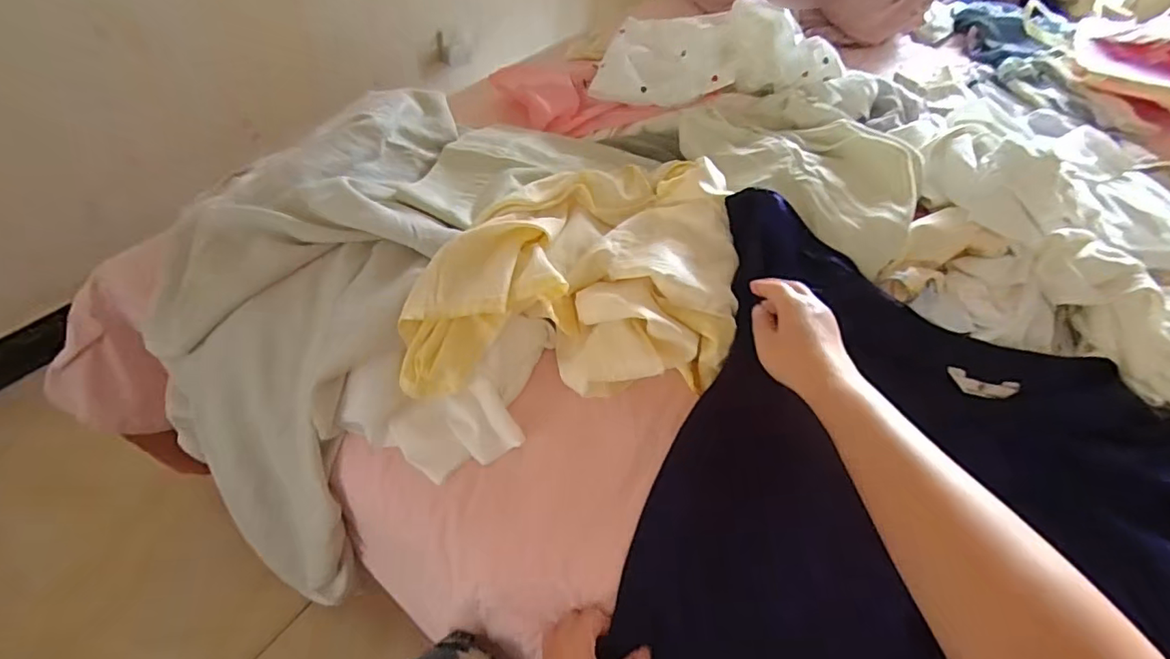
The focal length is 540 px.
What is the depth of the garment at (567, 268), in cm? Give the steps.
Edge pixels: (402, 306), (734, 306)
Physical span ≈ 33.7 cm
Apparent span = 734 - 402 = 332 px
Distance = focal length · physical span / apparent span = 540 · 33.7 / 332 = 54.8 cm
